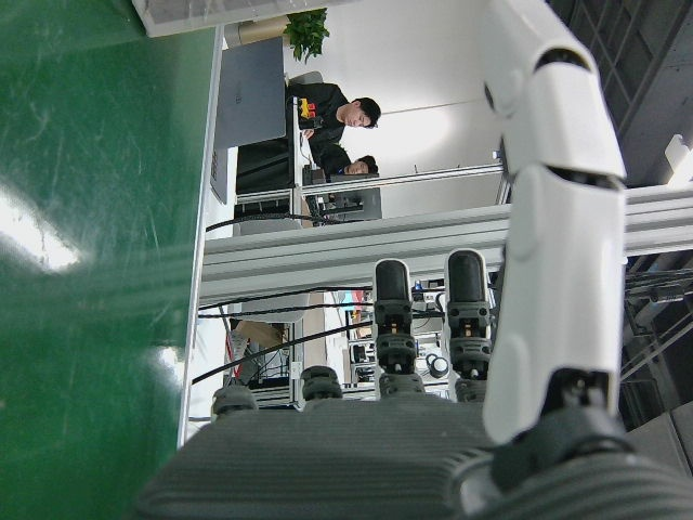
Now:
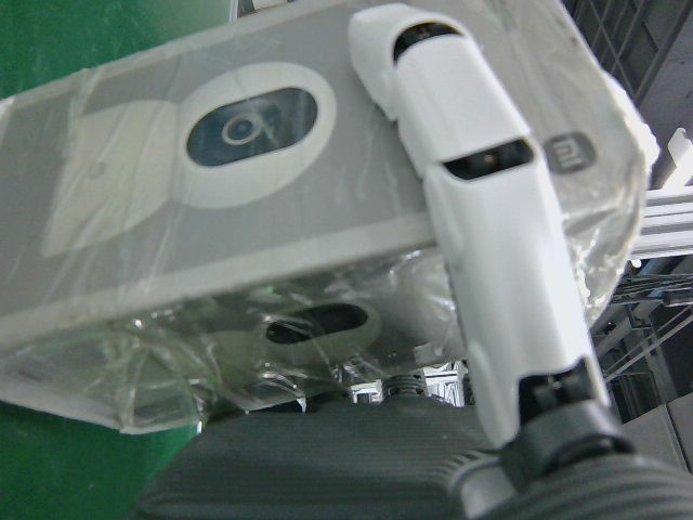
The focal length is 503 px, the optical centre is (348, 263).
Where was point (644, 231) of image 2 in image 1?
[629, 228]
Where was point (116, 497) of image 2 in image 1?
[87, 483]
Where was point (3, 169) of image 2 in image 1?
out of view
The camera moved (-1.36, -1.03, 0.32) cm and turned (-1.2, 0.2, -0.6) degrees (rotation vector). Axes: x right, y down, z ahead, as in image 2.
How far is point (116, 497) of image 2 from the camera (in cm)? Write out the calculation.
Match in image 1: (87, 483)
Lens distortion: small
Corrected for the turn = (87, 483) rotated by (1.2, -0.2, 0.6) degrees = (85, 468)
Parallax in x = 85 − 116 = -31 px
Pixels from centre = 85 − 348 = -263 px
Depth = (focal length × move right − pixels from centre × move ahead) / parallax = (503 × (-1.36) − (-263) × 0.32) / (-31) = (-684.08 − (-84.16)) / (-31) = -599.92 / (-31) = 19.4 cm
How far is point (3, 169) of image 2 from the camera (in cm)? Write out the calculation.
Match in image 1: out of view, so can't triangulate
Depth ≈ 12.4 cm
